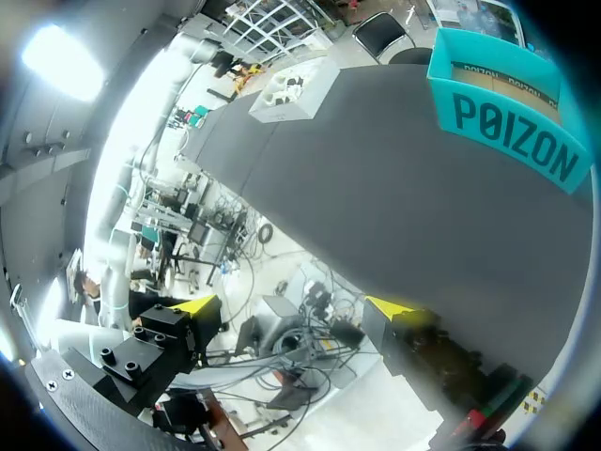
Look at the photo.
Question: Looking at this photo, what's the depth of the spot at (351, 161) (m)?
Answer: 0.49 meters

Question: I'd like to know which is nearer the camera: the spot at (332, 79) or the spot at (164, 256).
Answer: the spot at (332, 79)

Question: The spot at (241, 230) is how far from the spot at (152, 188) (m)?
Answer: 2.35 meters

Question: Work out how far the spot at (376, 160) is from the camera's viewpoint. I need it in m.
Answer: 0.44 meters

Question: Which is the more faraway one, the spot at (223, 117) or the spot at (241, 230)?
Answer: the spot at (241, 230)

Question: In the actual world, the spot at (223, 117) is how far from the spot at (351, 161) (m)?
Answer: 1.50 meters

